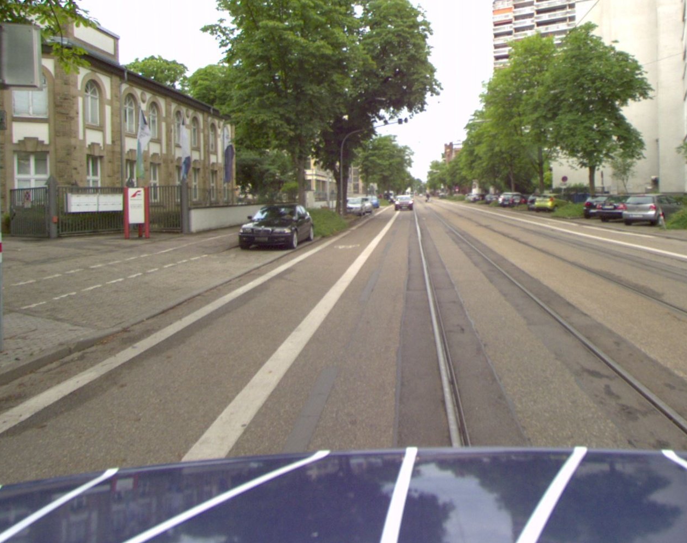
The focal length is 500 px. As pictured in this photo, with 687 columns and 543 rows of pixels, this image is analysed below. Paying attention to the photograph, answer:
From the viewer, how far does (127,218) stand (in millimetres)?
18187

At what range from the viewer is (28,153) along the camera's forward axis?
73.2 feet

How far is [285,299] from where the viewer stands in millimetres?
8806

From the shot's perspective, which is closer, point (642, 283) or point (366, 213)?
point (642, 283)

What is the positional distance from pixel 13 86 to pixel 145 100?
983 inches

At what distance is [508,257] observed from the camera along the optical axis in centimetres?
1204

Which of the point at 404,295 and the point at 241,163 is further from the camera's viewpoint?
the point at 241,163

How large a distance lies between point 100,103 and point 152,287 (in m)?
18.4

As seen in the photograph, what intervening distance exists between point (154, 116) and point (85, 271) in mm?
20223

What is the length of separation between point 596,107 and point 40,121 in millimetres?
27979

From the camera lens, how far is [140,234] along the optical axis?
18859mm

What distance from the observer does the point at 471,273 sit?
396 inches

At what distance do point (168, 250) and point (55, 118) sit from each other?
10.7 m

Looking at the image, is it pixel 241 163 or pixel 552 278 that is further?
pixel 241 163

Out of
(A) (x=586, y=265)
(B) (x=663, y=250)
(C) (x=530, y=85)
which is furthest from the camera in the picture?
(C) (x=530, y=85)

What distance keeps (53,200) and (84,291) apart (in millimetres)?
10885

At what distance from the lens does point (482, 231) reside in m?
19.8

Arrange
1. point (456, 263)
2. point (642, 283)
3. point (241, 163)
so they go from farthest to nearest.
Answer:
1. point (241, 163)
2. point (456, 263)
3. point (642, 283)

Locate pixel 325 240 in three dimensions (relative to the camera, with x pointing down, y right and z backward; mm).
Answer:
(-1289, -541, -20157)

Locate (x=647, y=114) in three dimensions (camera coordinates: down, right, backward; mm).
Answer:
(-13426, 26594, -38773)

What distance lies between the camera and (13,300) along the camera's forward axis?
932 centimetres

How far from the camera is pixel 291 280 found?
1070cm

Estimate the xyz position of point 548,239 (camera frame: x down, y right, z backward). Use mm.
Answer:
(-1028, 6934, -15919)
